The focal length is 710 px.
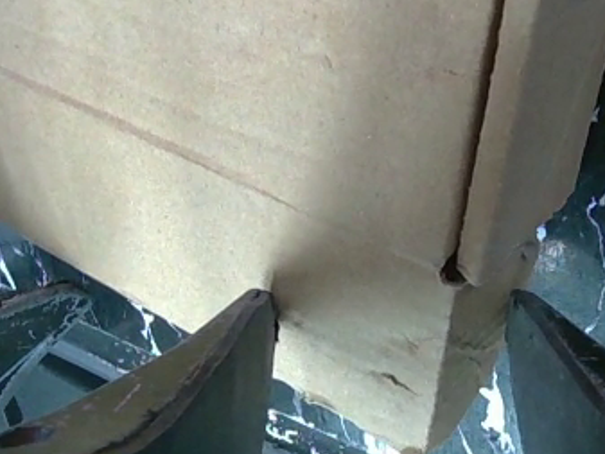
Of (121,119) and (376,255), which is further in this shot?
(121,119)

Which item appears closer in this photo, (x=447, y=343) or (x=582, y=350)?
(x=582, y=350)

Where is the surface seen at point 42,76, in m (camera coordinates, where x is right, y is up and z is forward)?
(-0.062, 0.036, 0.178)

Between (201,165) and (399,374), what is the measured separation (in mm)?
59

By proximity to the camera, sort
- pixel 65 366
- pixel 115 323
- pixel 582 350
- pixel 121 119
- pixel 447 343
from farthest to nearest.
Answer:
1. pixel 65 366
2. pixel 115 323
3. pixel 121 119
4. pixel 447 343
5. pixel 582 350

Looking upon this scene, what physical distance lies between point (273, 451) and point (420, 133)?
231 millimetres

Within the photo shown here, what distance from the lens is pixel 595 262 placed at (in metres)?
0.161

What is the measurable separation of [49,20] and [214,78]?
0.054 meters

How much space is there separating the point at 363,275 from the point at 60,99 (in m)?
0.091

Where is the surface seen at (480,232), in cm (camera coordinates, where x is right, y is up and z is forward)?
(3.0, -0.1, 11.4)

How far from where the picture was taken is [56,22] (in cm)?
16.7

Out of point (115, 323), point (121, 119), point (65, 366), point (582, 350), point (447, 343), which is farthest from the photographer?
point (65, 366)

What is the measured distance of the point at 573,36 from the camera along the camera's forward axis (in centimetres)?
11.2

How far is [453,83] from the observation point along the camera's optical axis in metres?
0.105

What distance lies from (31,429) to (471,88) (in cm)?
7.3

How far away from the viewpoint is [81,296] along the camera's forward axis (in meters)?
0.208

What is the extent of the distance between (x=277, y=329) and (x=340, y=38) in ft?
0.210

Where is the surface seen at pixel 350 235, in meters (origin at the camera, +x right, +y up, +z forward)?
(0.009, -0.002, 0.130)

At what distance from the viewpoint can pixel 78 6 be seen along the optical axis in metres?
0.160

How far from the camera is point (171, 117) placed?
0.151m

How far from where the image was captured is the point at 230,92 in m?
0.137

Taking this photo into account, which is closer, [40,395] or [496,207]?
[496,207]

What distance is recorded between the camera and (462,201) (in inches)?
4.44
